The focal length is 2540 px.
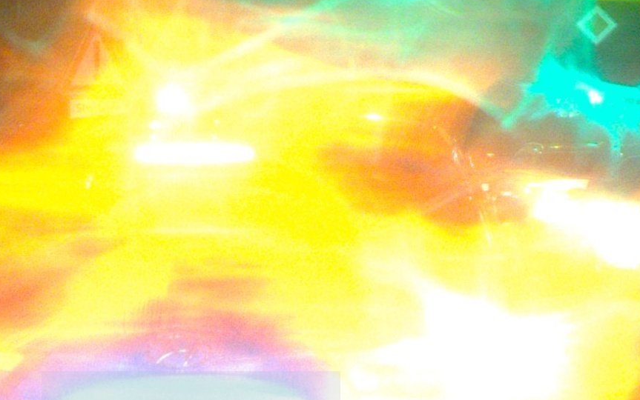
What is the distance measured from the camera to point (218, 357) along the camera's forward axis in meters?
5.66

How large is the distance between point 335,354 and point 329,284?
0.51 feet

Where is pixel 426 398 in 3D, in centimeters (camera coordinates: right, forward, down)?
(24, 566, 44)

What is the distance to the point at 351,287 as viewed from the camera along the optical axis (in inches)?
222

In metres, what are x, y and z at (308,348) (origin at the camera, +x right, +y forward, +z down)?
(-0.03, 5.62, 0.33)

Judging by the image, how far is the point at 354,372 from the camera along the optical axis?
564 cm

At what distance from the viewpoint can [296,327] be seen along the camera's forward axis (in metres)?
5.66

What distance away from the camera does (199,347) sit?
567cm

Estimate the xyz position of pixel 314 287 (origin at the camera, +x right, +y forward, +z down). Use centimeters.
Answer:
(-1, 563, 19)

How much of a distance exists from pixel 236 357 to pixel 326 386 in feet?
0.69

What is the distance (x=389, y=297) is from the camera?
18.6 feet

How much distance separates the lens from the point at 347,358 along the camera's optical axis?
563 cm

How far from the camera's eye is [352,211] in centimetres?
573

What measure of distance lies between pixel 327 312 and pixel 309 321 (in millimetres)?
46

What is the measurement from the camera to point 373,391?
5.64m
